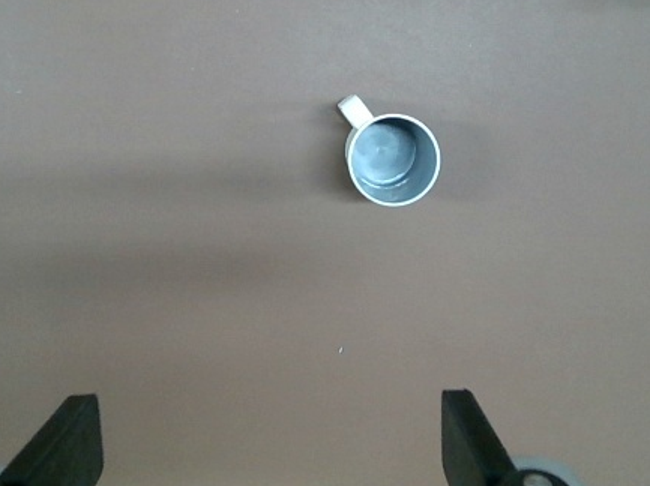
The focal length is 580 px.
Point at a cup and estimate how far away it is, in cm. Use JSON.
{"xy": [392, 153], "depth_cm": 60.3}
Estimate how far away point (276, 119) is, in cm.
61.0
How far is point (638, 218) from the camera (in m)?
0.62
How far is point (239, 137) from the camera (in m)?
0.61
